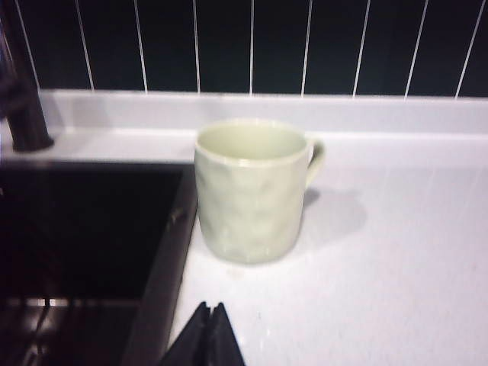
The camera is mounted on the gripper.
- viewer distance to the handle seen at (x=319, y=149) (cm): 32
- gripper opening for the mug seen at (x=255, y=168) (cm): 9
- the faucet seen at (x=20, y=107) camera distance (cm): 43
